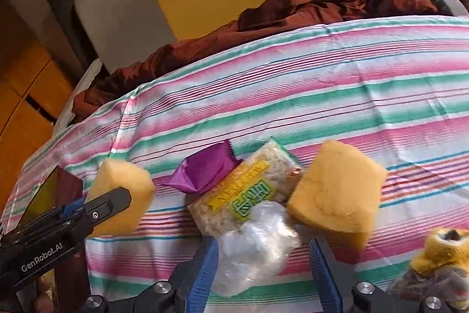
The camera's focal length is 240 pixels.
[request] A scan reads the image's pixels row by row starting from the top. Which does it reach first, the purple wrapper or the yellow knitted sock at (444,262)?
[reply] the purple wrapper
[request] Supposing the image were spun a quarter turn four times, would the purple wrapper lie to the right or left of the yellow knitted sock at (444,262)?
[reply] left
[request] After turning this image 90 degrees to the left, is the yellow knitted sock at (444,262) in the top or bottom half?
[reply] top
